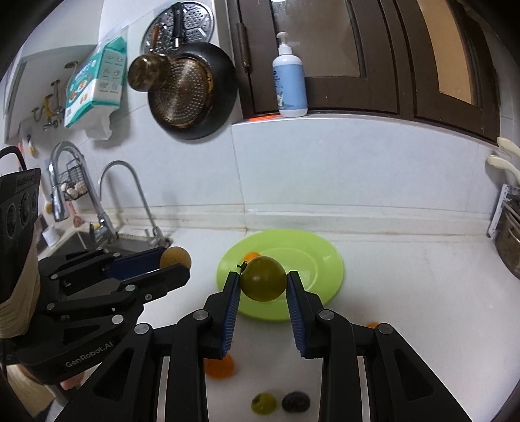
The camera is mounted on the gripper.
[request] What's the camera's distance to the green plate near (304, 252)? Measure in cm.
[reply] 37.6
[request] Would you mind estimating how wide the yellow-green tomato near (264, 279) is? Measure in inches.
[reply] 1.0
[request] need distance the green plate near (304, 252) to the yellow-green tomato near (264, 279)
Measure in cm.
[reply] 27.8
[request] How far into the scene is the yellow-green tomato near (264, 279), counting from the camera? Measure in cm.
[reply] 11.0
